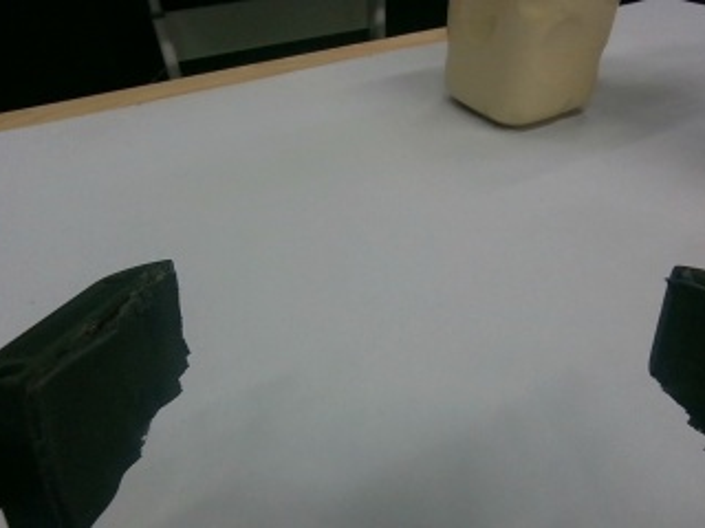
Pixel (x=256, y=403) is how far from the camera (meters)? 0.165 m
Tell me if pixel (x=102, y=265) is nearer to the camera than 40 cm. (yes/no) Yes
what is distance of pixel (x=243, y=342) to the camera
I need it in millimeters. 186 mm
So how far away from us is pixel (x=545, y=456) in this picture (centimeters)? 14.5 cm
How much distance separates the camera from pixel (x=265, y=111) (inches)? 13.7 in
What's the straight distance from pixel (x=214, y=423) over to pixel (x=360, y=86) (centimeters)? 29.3 cm
